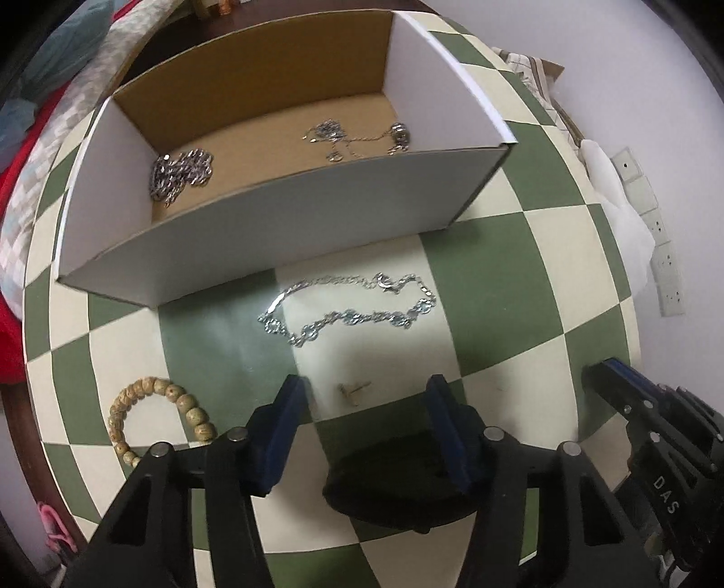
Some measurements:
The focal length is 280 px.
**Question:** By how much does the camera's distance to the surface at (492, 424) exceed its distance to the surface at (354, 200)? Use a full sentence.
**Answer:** Compared with the surface at (354, 200), the surface at (492, 424) is farther from the lens by 3.8 cm.

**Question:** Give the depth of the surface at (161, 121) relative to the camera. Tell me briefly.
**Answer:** The surface at (161, 121) sits 11.2 cm from the camera.

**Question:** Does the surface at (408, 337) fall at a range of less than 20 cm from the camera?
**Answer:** yep

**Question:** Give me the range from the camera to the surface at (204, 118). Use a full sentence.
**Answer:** Along the camera's viewing axis, the surface at (204, 118) is 12.9 cm out.

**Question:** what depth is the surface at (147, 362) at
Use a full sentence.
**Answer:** The surface at (147, 362) has a depth from the camera of 12.3 cm.

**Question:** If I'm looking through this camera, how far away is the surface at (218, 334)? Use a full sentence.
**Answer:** The camera's distance to the surface at (218, 334) comes out to 12.8 cm.

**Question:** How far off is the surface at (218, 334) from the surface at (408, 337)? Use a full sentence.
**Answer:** The Euclidean distance from the surface at (408, 337) to the surface at (218, 334) measures 9.7 cm.

